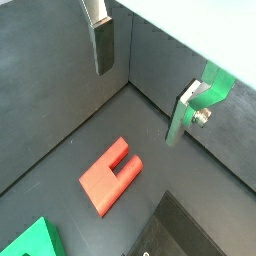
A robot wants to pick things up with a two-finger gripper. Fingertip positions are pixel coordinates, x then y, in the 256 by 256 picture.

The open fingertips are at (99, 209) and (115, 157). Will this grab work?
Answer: No

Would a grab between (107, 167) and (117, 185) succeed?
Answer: No

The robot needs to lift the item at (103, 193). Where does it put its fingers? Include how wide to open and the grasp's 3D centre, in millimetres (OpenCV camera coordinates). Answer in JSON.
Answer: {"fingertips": [[98, 157], [127, 198]], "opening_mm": 84, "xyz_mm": [-24, 67, 293]}

